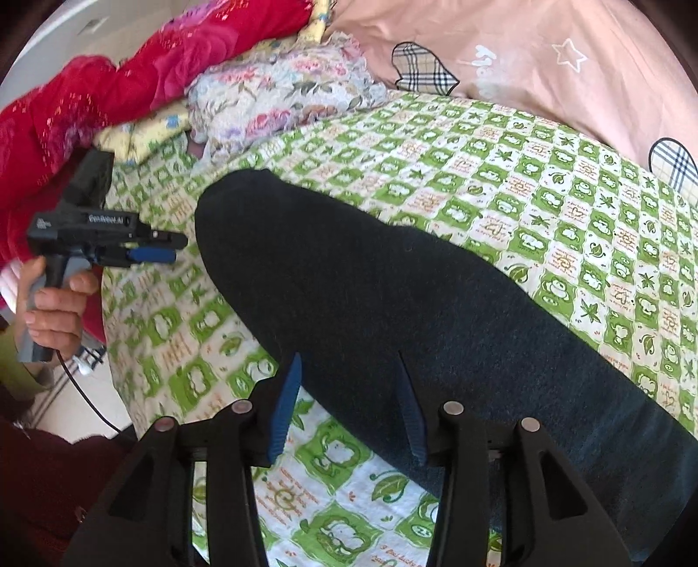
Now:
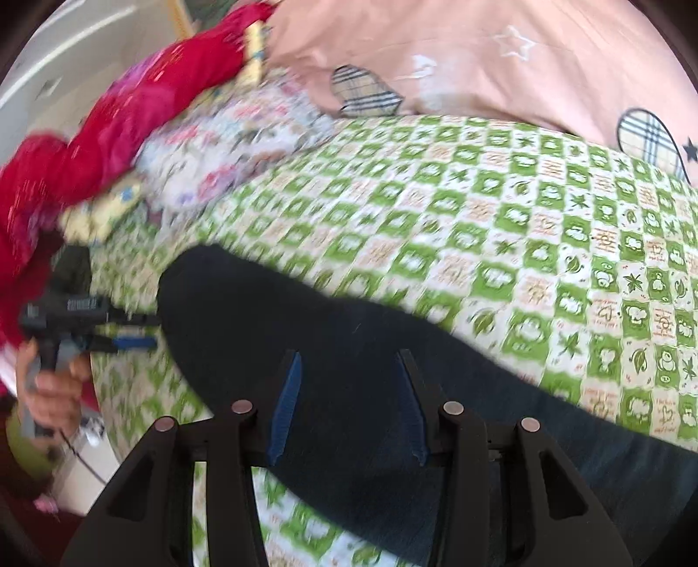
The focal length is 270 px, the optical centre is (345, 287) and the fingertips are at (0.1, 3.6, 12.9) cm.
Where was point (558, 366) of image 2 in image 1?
[580, 325]
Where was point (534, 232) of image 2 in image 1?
[565, 215]
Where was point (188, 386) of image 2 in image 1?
[216, 294]
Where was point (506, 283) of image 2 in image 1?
[539, 248]
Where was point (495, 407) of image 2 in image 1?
[530, 340]
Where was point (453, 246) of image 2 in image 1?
[495, 209]
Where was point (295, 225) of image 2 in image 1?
[345, 169]
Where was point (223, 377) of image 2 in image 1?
[257, 288]
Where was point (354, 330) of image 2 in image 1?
[408, 250]
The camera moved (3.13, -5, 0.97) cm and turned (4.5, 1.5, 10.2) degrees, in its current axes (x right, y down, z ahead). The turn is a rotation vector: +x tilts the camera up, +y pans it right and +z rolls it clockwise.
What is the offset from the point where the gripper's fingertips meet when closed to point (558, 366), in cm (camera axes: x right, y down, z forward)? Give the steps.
In image 1: (580, 325)
Lens distortion: too large to triangulate
Depth by eye: about 15.0 cm
Right of the camera: about 16.1 cm
Down from the camera: about 6.0 cm
From the fingertips = (right, down, depth) - fingertips = (16.1, 6.0, 15.0) - (0.1, 3.6, 12.9) = (16.0, 2.4, 2.1) cm
Is that point where the fingertips would close? no
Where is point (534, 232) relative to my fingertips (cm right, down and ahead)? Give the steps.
In image 1: (565, 215)
Lens distortion: too large to triangulate
Depth by eye: about 23.2 cm
Right of the camera: about 20.2 cm
Down from the camera: about -5.9 cm
From the fingertips = (right, down, depth) - fingertips = (20.2, -5.9, 23.2) - (0.1, 3.6, 12.9) = (20.1, -9.5, 10.3) cm
Is that point where the fingertips would close? no
